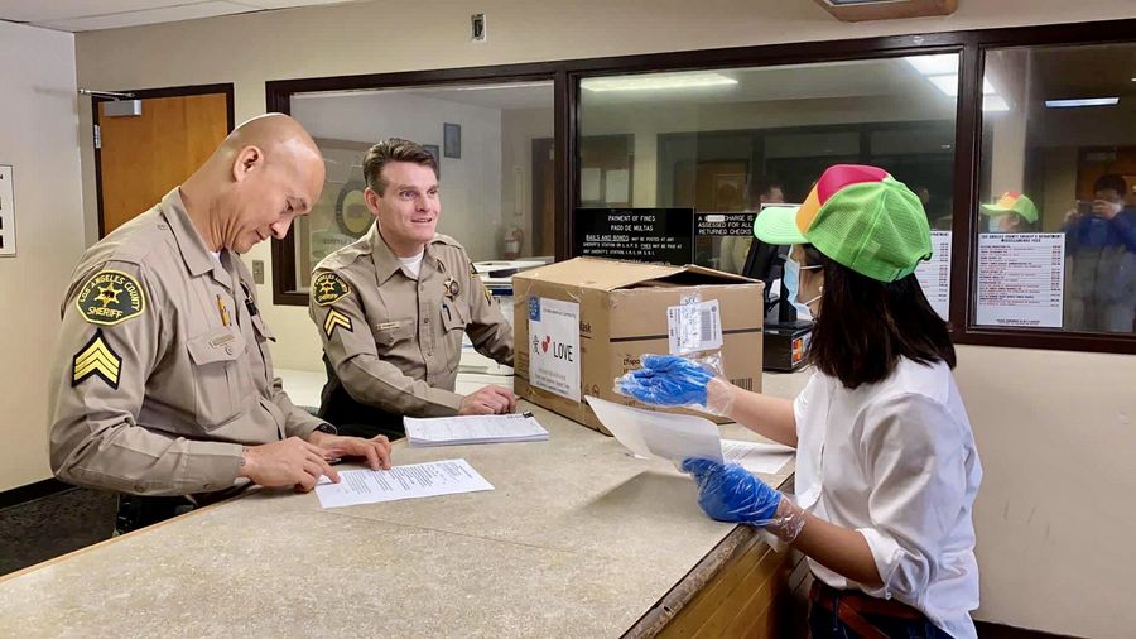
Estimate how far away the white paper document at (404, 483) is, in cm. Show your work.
Opposite edges: (315, 492), (479, 473)
Real span ≈ 32.6 cm
Span in the image = sqrt((479 - 315)^2 + (492 - 473)^2) = 165 px
Focal length ≈ 900 px
Distance = focal length * real span / span in the image = 900 * 32.6 / 165 = 177.8 cm
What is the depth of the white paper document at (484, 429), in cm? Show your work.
Opposite edges: (405, 432), (543, 426)
Real span ≈ 33.3 cm
Span in the image = sqrt((543 - 405)^2 + (432 - 426)^2) = 138 px
Distance = focal length * real span / span in the image = 900 * 33.3 / 138 = 217.2 cm
